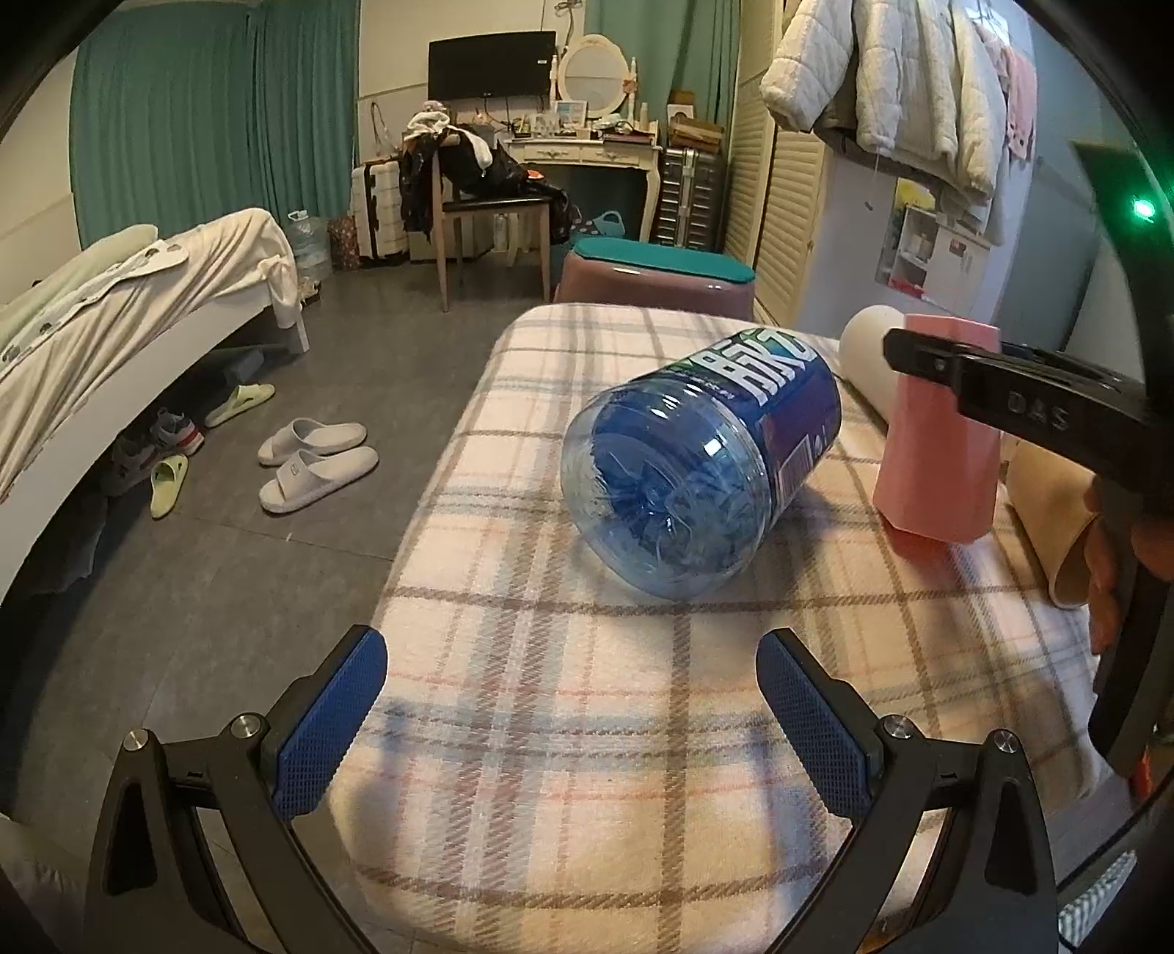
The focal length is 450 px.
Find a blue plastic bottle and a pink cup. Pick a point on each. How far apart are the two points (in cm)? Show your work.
Blue plastic bottle: at (704, 470), depth ≈ 11.7 cm
Pink cup: at (938, 448), depth ≈ 14.3 cm
Difference in the image plane ≈ 12.1 cm
Depth difference = 14.3 - 11.7 = 2.6 cm
Total distance = sqrt(difference in the image plane^2 + depth difference^2) = sqrt(12.1^2 + 2.6^2) = 12.4 cm
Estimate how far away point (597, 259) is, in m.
0.633
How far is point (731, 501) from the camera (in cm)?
11.7
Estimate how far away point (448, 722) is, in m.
0.115
